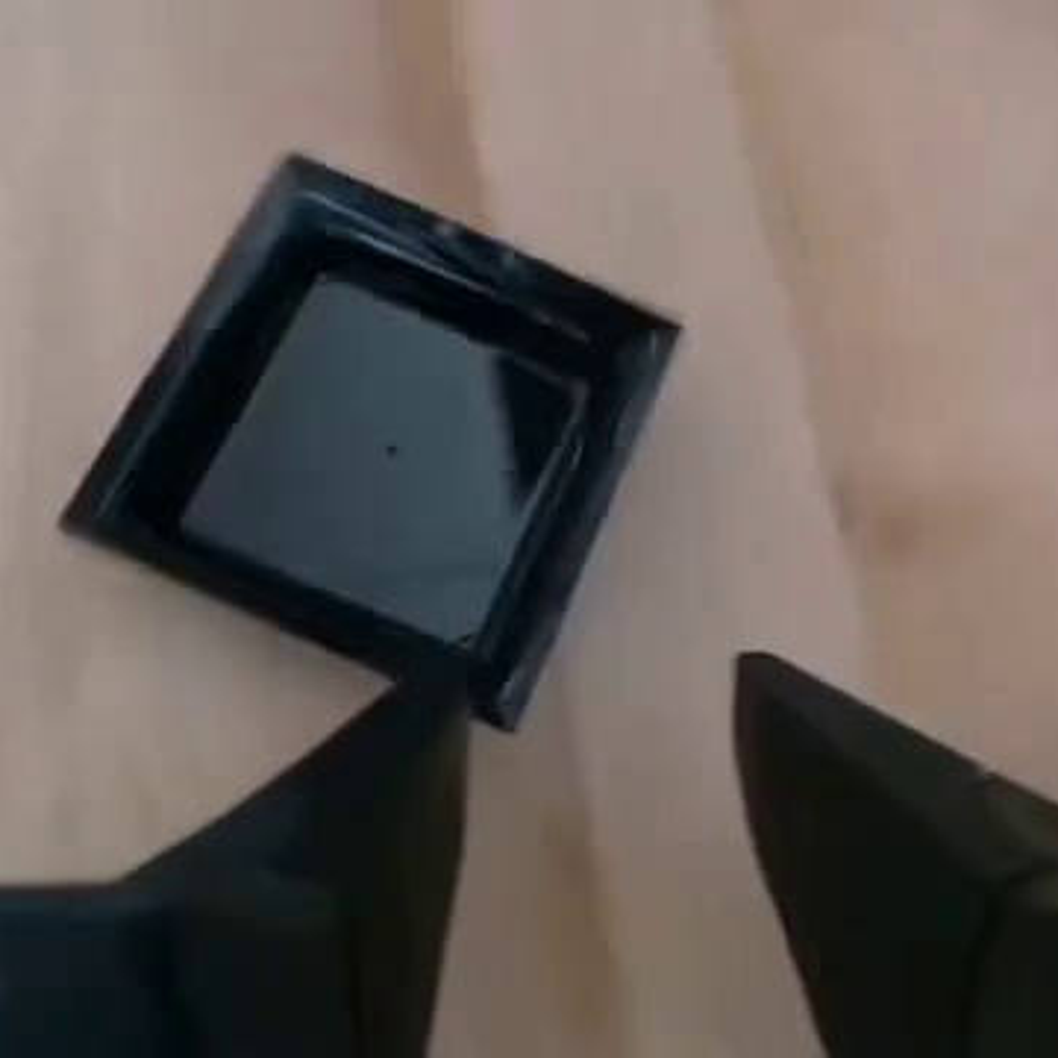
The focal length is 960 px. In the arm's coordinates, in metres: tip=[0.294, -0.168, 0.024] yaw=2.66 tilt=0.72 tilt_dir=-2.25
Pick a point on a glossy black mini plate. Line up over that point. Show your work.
Glossy black mini plate: pixel (368, 454)
Where the gripper would land: (557, 743)
Offset right in the picture: about -0.029 m
Offset up in the picture: about 0.038 m
Picture right, in the arm's axes = (cos(yaw), sin(yaw)) = (cos(2.66), sin(2.66)) = (-0.886, 0.463)
Picture up, in the arm's axes = (-sin(yaw), cos(yaw)) = (-0.463, -0.886)
Move = offset right * picture right + offset up * picture up = -0.029 * (-0.886, 0.463) + 0.038 * (-0.463, -0.886) = (0.008, -0.047) m
Target = tip + move = (0.294, -0.168) + (0.008, -0.047) = (0.302, -0.215) m
Length of the move = sqrt(0.008^2 + (-0.047)^2) = 0.048 m
Lined up already (within 0.02 m)? 0.048 >= 0.02, so no
